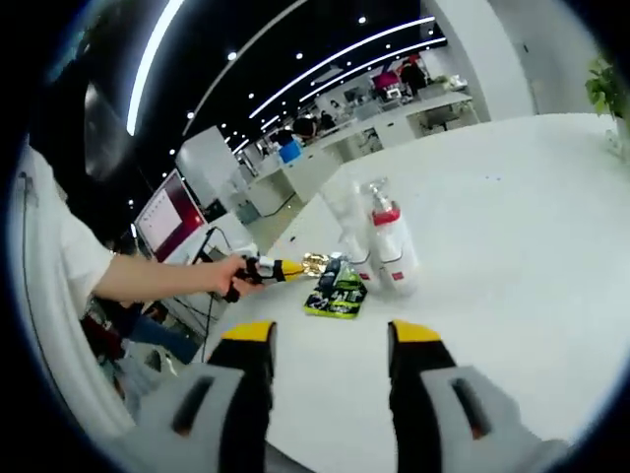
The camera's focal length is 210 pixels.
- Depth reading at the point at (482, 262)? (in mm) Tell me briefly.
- Around 250 mm.
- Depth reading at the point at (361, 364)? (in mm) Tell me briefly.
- Around 234 mm.
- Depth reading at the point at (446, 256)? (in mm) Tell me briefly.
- Around 303 mm.
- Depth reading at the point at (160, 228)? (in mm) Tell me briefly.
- Around 603 mm.
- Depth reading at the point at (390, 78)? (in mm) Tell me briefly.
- Around 3520 mm.
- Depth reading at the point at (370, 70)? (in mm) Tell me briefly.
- Around 4302 mm.
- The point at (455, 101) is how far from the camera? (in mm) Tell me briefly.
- That's 1519 mm.
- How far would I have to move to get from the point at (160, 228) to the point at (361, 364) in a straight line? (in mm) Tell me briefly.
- About 810 mm.
